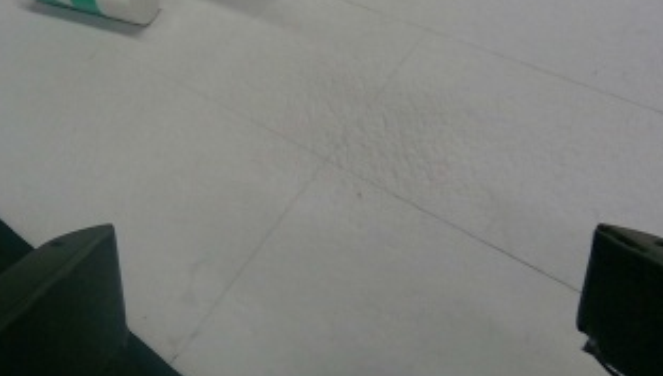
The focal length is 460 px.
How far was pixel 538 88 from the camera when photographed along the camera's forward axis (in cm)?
22.2

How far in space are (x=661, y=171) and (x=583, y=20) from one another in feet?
0.29

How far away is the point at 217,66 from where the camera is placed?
25.1 centimetres

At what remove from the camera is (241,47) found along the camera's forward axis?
10.08 inches

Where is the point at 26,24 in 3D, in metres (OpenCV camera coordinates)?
(-0.194, -0.104, 0.288)

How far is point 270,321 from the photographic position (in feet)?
0.59

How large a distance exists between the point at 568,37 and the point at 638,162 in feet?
0.24

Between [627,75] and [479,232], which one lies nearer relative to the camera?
[479,232]

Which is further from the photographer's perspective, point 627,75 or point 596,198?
point 627,75

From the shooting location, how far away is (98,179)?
22.3 centimetres

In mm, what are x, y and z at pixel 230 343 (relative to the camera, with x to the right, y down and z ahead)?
(-40, 61, 178)

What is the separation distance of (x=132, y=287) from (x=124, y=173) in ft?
0.20

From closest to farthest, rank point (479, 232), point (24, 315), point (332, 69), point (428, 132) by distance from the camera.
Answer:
point (24, 315), point (479, 232), point (428, 132), point (332, 69)

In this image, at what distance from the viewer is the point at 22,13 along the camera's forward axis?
29.4cm

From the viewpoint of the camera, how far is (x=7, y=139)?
243 millimetres

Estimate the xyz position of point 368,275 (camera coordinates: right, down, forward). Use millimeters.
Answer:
(15, 35, 186)

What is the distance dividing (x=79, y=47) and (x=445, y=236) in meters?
0.24

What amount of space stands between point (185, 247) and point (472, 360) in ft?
0.41

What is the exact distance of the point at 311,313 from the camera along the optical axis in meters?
0.18

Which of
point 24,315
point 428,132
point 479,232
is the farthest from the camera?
point 428,132

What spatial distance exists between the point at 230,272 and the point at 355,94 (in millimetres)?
106

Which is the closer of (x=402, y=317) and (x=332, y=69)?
(x=402, y=317)

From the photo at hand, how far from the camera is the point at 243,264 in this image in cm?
19.4
